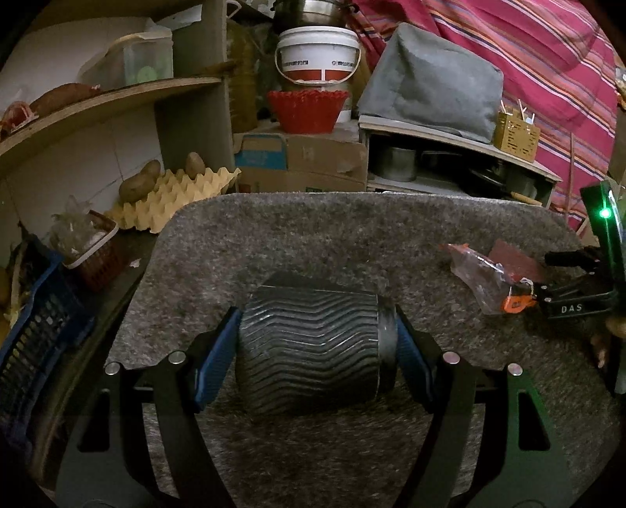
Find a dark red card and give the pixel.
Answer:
(517, 256)

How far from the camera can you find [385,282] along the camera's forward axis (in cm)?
20.0

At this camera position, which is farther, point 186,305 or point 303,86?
point 303,86

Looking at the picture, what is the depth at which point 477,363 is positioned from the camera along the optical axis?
0.134 m

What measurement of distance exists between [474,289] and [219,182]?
1.806 feet

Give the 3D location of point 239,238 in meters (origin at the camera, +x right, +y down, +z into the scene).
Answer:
(-0.077, -0.012, 0.243)

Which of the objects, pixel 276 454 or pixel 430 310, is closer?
pixel 276 454

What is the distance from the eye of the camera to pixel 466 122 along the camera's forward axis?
22.66 inches

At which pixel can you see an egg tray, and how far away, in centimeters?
(172, 195), 48.2 centimeters

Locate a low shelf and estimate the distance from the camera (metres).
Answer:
(450, 149), 0.692 metres

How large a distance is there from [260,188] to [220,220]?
0.399m

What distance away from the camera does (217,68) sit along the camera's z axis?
0.425 m

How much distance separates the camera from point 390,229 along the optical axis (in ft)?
0.836

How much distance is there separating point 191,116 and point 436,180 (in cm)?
82.8

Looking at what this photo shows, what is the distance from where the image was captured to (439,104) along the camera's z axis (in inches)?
22.98

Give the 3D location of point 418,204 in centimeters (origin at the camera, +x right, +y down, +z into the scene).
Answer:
(13.7, -6.0, 29.2)

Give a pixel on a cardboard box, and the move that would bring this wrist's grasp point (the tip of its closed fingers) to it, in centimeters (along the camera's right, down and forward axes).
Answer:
(301, 162), offset (-2.8, -25.2, 44.8)

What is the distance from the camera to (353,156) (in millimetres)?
535

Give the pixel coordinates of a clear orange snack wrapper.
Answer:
(483, 278)

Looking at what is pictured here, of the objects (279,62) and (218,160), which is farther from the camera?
(279,62)

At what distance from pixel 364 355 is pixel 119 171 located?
69.3 centimetres

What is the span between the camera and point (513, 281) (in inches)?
6.05

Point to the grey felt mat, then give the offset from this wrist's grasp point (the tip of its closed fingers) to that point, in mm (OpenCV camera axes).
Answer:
[313, 235], offset (0, -50, 116)
